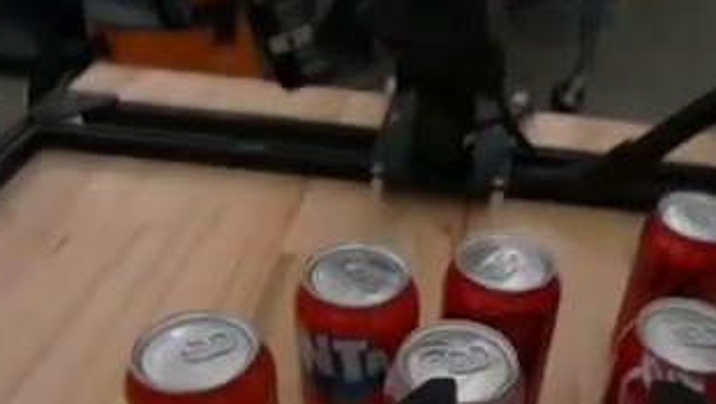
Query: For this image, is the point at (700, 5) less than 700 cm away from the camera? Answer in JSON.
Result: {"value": true}
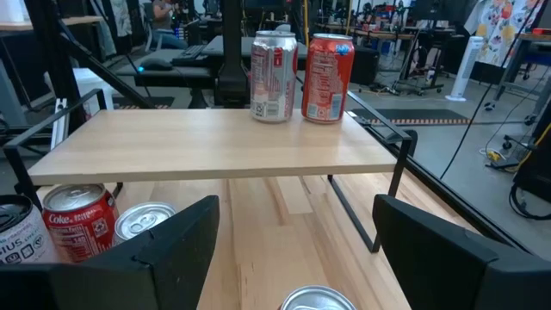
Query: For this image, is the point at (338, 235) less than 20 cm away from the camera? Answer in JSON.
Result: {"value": false}
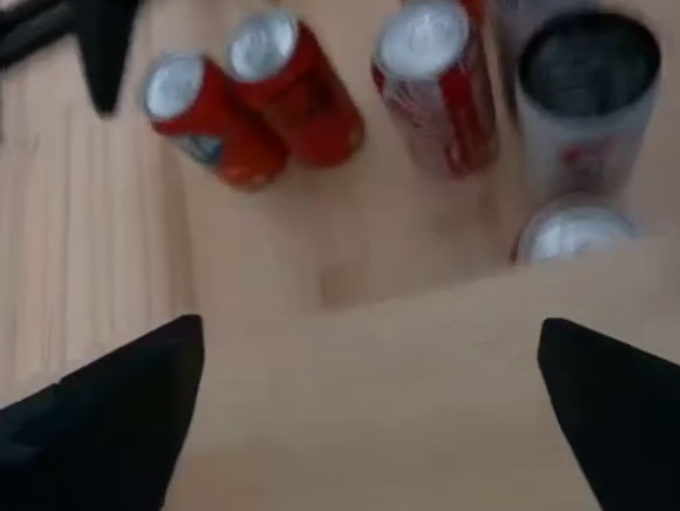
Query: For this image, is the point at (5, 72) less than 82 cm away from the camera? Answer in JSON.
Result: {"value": true}
